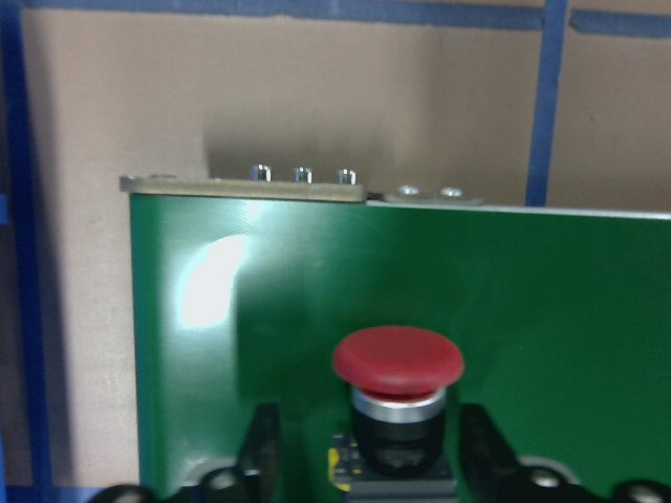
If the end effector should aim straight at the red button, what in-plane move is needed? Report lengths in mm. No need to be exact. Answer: The move is 7 mm to the right and 28 mm up.
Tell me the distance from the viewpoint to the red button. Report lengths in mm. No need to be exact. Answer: The camera is 140 mm from the red button.
